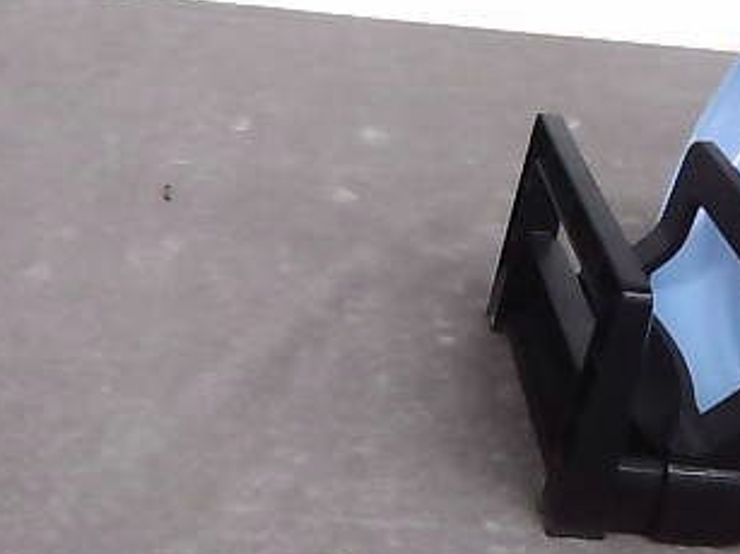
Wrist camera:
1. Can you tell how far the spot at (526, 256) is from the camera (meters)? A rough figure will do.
0.38 metres
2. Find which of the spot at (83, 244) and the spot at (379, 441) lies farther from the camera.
the spot at (83, 244)
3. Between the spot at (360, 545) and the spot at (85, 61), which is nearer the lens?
the spot at (360, 545)
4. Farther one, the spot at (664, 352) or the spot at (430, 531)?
the spot at (664, 352)
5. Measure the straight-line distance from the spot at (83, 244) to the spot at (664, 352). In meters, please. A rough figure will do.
0.21 metres
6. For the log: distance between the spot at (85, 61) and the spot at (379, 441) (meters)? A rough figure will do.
0.34 metres
